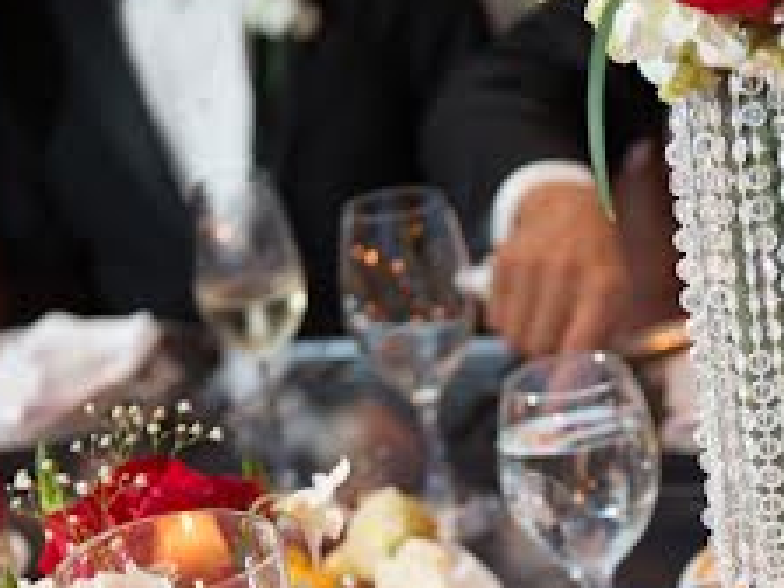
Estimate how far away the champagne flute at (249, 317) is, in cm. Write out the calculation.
Opposite edges: (196, 193), (277, 456)
Physical size ~ 28.1 cm
Apparent size = sqrt((277 - 196)**2 + (456 - 193)**2) = 275 px
Focal length ~ 2470 px
Depth = focal length * physical size / apparent size = 2470 * 28.1 / 275 = 252.4 cm
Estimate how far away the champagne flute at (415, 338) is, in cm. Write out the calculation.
Opposite edges: (404, 187), (445, 530)
Physical size ~ 33.6 cm
Apparent size = sqrt((445 - 404)**2 + (530 - 187)**2) = 345 px
Depth = focal length * physical size / apparent size = 2470 * 33.6 / 345 = 240.6 cm
